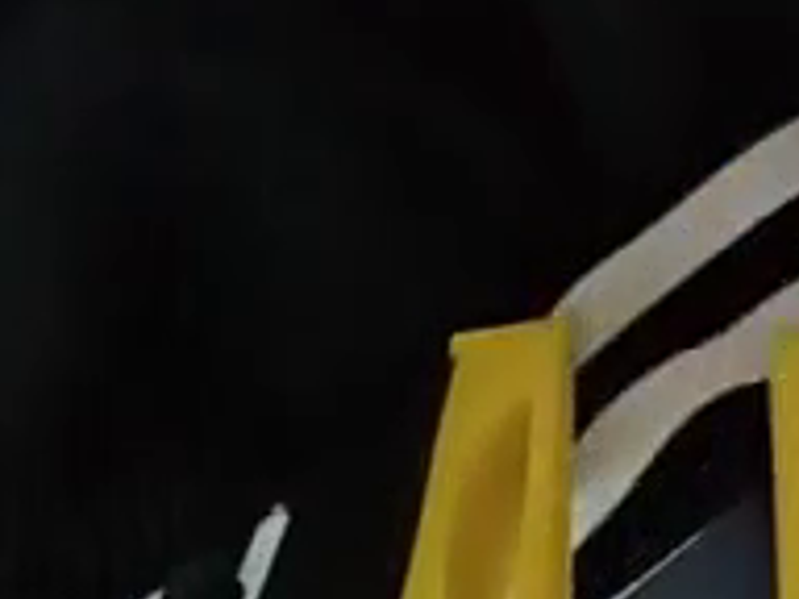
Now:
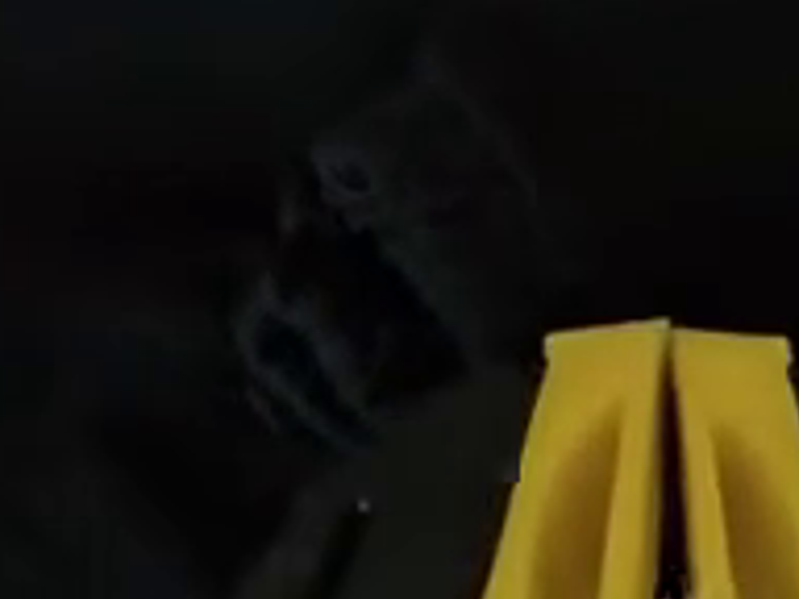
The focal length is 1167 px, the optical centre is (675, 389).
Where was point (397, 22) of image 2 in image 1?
out of view
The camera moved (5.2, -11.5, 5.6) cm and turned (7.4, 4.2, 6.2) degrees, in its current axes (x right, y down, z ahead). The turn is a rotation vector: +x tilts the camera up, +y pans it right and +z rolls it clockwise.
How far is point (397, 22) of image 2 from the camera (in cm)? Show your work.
In image 1: out of view, so can't triangulate
Depth by eye: about 20.7 cm
